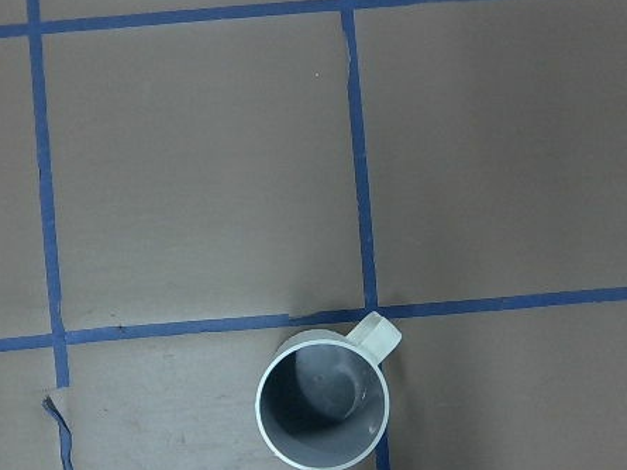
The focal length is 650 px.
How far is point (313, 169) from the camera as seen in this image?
1.652 ft

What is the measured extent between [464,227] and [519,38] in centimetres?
15.0

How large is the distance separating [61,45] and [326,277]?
0.886 feet

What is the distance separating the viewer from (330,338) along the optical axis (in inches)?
16.69

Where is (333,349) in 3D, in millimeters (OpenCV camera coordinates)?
(15, 87, 494)

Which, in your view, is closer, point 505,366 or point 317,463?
point 317,463

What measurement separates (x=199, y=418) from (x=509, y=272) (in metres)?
0.262

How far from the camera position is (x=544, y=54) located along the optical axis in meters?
0.512

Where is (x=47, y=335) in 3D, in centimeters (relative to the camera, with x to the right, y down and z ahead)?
(-20.4, 7.7, 49.1)

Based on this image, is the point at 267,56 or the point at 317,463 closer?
the point at 317,463

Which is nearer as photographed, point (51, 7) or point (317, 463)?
point (317, 463)

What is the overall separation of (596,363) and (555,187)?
138 mm

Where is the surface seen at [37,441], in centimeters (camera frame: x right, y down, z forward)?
(-21.1, 15.8, 48.7)

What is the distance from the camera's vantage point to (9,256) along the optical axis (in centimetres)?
49.3

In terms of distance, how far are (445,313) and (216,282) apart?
17.7 centimetres

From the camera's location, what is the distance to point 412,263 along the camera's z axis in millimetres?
502

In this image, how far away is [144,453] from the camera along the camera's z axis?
1.607 feet

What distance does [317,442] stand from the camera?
45.4 centimetres

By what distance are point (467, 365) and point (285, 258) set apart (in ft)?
0.530

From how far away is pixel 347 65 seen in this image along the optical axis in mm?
508

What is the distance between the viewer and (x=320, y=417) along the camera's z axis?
0.491 m
